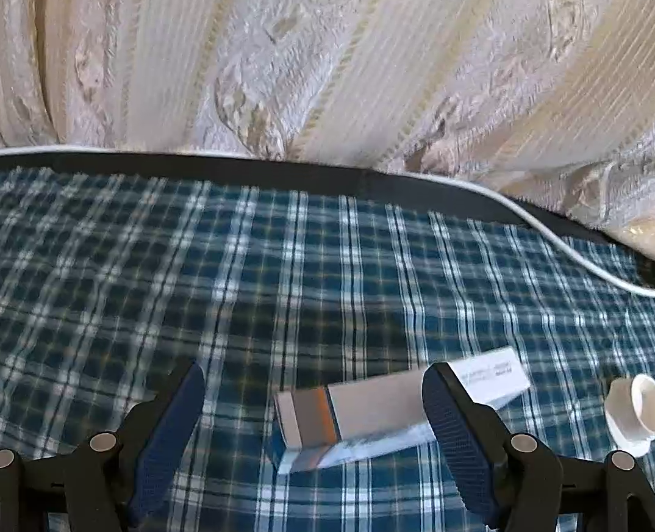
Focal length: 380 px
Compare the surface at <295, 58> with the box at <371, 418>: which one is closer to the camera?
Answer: the box at <371, 418>
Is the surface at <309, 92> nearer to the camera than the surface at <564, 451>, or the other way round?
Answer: the surface at <564, 451>
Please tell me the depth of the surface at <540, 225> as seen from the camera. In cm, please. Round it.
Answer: 31 centimetres
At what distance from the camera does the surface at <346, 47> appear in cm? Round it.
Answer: 24 centimetres
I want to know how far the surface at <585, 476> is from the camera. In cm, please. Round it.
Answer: 6 centimetres
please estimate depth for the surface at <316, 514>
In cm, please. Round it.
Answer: 14 centimetres
